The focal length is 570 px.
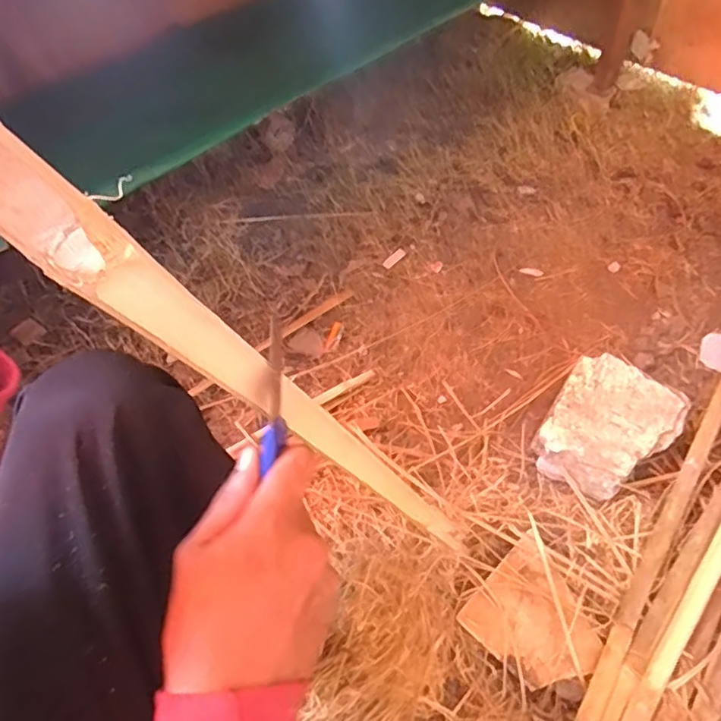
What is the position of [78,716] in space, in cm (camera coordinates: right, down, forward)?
(-15.6, 19.6, 31.6)

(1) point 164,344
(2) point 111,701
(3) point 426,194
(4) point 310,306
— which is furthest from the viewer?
(3) point 426,194

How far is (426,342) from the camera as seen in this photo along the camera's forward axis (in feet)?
3.335

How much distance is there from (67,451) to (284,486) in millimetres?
152

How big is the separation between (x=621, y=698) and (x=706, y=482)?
0.318 metres

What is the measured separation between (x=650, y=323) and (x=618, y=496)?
1.198 feet

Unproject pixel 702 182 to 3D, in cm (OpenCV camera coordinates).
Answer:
(73.7, -38.4, 123.4)

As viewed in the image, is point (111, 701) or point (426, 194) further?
point (426, 194)

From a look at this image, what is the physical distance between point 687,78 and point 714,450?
3.541 feet

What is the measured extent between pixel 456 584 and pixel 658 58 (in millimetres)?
1406

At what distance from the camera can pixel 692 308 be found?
1.016m

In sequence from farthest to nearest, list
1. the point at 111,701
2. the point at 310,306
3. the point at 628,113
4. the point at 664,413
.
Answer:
1. the point at 628,113
2. the point at 310,306
3. the point at 664,413
4. the point at 111,701

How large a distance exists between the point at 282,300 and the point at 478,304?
1.216 feet

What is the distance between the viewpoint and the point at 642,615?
68.2 centimetres

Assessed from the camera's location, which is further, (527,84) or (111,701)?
(527,84)

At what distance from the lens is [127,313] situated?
0.218m

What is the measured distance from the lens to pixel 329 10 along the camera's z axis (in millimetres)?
1514

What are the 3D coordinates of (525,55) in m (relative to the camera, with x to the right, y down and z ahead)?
(0.428, -0.790, 1.483)

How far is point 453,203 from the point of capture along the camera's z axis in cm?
122.1

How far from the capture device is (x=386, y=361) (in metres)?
1.001

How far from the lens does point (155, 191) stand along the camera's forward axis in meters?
1.164

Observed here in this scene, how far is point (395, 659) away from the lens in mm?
634

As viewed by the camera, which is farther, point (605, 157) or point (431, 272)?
point (605, 157)
